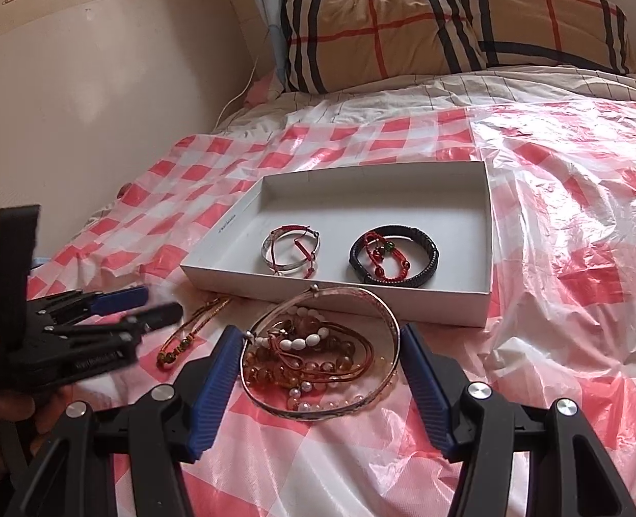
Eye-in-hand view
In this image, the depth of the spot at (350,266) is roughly 11 inches.
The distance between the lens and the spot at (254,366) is 8 inches.
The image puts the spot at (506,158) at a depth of 13 inches.
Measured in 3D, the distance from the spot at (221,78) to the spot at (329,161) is 33 inches.
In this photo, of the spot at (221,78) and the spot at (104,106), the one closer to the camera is the spot at (104,106).
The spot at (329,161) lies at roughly 20 inches from the camera.
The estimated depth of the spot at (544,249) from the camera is 8 inches.
